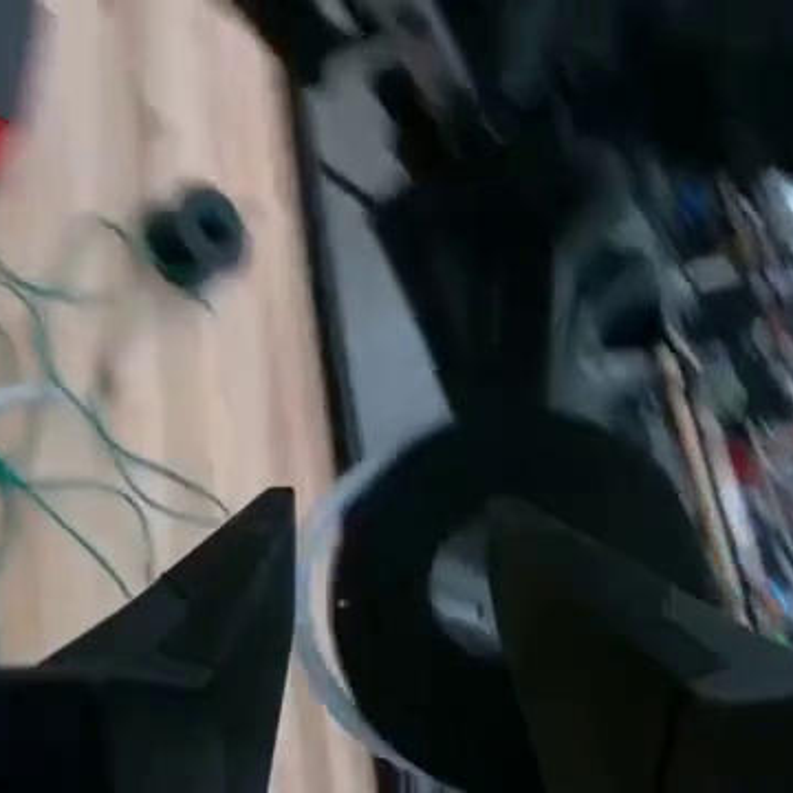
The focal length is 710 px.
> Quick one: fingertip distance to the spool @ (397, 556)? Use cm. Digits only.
3.2
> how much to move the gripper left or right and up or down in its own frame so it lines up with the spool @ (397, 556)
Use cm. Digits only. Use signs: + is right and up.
(0.3, -2.2)
